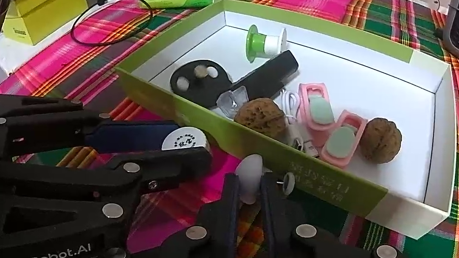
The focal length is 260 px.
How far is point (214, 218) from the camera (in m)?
0.088
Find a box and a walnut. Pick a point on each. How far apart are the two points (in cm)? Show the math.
Box: at (374, 77), depth ≈ 21.4 cm
Walnut: at (260, 115), depth ≈ 15.4 cm
Offset in the image plane ≈ 11.2 cm
Depth offset = 21.4 - 15.4 = 6.0 cm
Total distance = sqrt(offset in the image plane^2 + depth offset^2) = sqrt(11.2^2 + 6.0^2) = 12.7 cm
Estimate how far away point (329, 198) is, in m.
0.134
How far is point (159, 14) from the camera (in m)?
0.342
